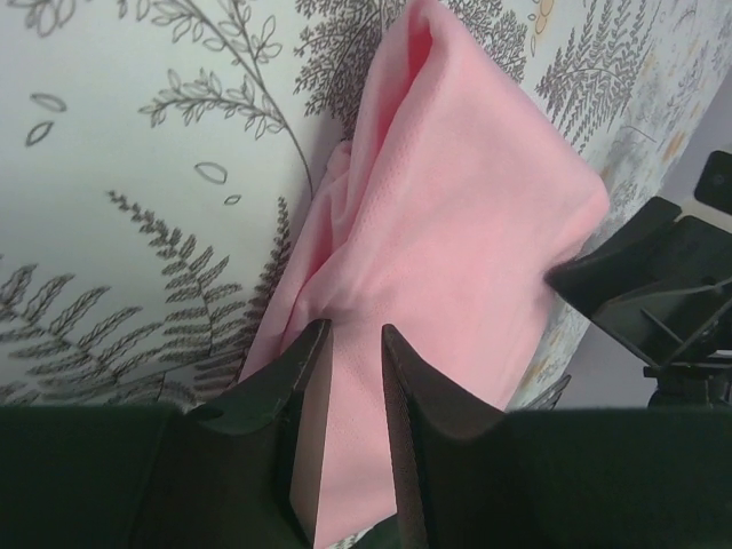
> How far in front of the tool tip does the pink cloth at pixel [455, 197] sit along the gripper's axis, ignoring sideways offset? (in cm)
Moving straight along its axis, the tool tip reaches the level of the pink cloth at pixel [455, 197] after 4.0 cm.
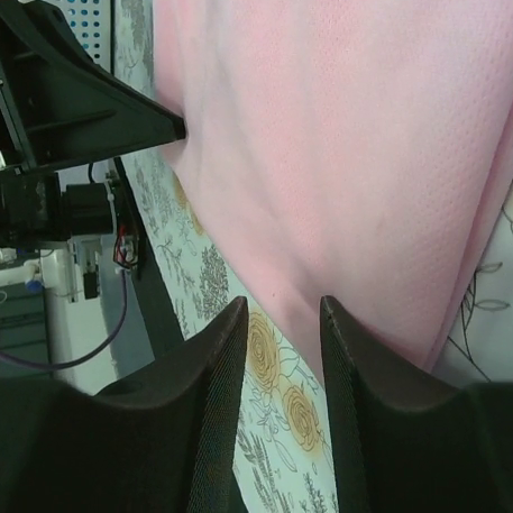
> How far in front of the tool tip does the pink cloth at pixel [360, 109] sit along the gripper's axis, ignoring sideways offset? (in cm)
Moving straight along its axis, the tool tip reaches the level of the pink cloth at pixel [360, 109] after 2.1 cm.
